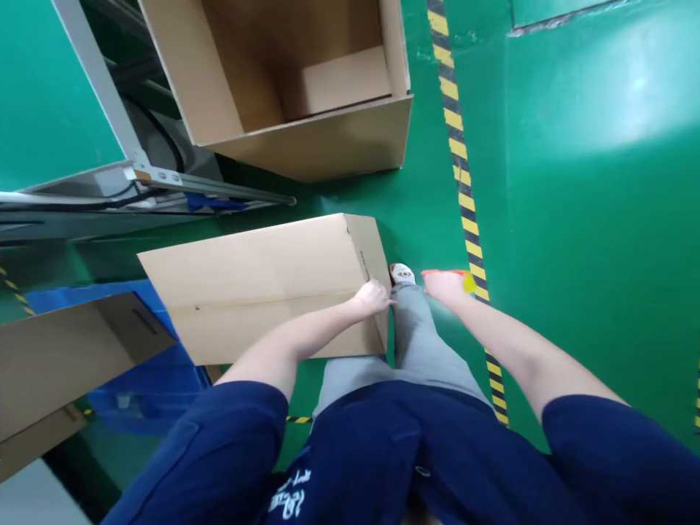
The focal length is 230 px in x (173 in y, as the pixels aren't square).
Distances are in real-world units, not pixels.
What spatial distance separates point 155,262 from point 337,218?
1.730 ft

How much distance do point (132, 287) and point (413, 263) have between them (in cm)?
170.1

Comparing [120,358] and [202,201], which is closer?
[202,201]

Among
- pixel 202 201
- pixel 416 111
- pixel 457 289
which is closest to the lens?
pixel 457 289

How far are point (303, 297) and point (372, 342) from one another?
0.231 m

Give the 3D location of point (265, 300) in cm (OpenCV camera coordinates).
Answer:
(-21.7, 12.8, 60.7)

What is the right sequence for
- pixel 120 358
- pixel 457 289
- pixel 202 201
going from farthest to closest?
pixel 120 358 → pixel 202 201 → pixel 457 289

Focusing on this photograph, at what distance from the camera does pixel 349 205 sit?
3.666 feet

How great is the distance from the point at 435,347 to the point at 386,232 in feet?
2.323

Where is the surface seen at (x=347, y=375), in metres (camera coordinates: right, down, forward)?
(-0.004, 0.363, 0.571)

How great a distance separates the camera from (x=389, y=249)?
3.701 feet

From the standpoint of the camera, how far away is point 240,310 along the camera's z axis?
63.3cm

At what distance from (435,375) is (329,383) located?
0.856 feet

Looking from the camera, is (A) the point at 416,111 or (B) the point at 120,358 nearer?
(A) the point at 416,111

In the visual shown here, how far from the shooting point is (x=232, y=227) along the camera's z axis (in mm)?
1341

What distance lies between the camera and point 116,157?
0.427m

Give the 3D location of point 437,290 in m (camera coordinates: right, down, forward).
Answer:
(0.183, 0.077, 0.482)

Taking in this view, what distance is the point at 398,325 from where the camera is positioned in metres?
0.737

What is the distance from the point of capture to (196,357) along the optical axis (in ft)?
2.364

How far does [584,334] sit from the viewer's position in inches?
38.91

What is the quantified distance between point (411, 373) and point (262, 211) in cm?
114.0

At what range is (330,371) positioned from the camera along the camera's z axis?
62.8cm
